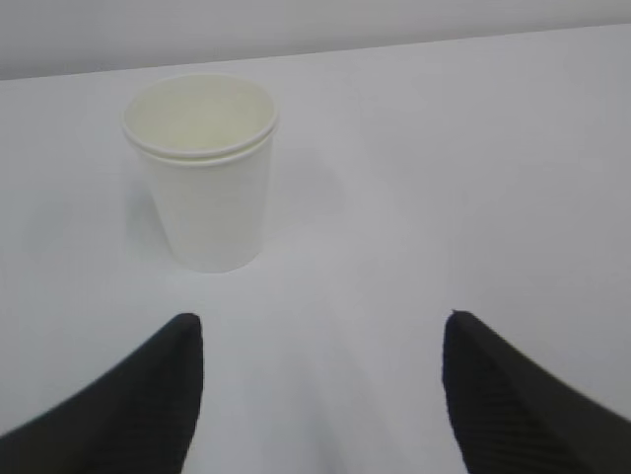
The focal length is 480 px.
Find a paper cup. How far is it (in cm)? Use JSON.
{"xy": [200, 130], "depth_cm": 25.1}
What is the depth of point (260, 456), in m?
0.189
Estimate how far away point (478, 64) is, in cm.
46.7
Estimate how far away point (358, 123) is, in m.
0.376
